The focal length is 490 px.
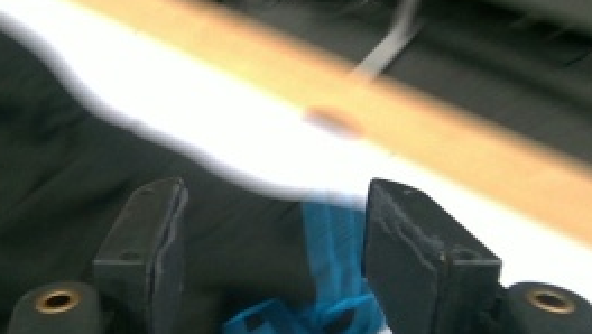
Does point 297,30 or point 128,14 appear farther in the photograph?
point 297,30

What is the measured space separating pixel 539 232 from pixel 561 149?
1308 millimetres

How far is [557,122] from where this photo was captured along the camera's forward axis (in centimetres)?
154.7

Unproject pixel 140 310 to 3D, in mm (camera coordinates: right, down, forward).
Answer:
(-23, 21, 69)

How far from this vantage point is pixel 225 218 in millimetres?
257

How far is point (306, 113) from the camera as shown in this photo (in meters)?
0.358

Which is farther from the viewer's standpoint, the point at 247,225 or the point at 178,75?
the point at 178,75

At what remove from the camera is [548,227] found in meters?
0.323

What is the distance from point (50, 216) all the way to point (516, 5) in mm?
1594

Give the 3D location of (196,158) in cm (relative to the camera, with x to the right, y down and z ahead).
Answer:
(-5.9, -0.5, 28.4)

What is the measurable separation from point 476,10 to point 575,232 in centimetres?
179.3

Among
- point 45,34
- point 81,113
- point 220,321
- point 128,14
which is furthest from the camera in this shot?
point 128,14

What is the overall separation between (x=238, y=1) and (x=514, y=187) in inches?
61.11

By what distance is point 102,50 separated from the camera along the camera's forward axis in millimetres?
337

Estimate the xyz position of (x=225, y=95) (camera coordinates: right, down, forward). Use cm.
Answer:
(-4.8, -4.8, 32.8)

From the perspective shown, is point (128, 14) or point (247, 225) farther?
point (128, 14)

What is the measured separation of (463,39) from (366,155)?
1.613 meters

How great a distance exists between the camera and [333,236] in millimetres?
261

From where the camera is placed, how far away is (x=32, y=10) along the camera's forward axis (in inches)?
13.98

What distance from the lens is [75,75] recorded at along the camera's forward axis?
31.3cm

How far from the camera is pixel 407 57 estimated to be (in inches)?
64.69

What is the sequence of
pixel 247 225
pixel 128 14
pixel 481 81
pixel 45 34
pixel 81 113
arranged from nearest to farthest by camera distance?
1. pixel 247 225
2. pixel 81 113
3. pixel 45 34
4. pixel 128 14
5. pixel 481 81

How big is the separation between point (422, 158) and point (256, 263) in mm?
162
